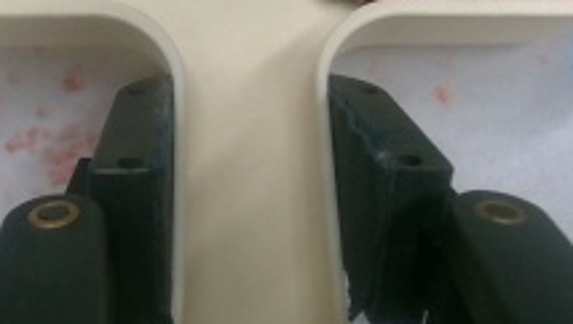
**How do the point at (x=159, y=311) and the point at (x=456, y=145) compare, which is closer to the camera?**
The closer one is the point at (x=159, y=311).

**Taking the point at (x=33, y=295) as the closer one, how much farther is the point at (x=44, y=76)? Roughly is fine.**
It's 65 mm farther away.

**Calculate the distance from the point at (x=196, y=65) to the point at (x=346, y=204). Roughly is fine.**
Roughly 40 mm in a straight line.

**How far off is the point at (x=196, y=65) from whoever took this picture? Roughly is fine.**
That's 108 mm.

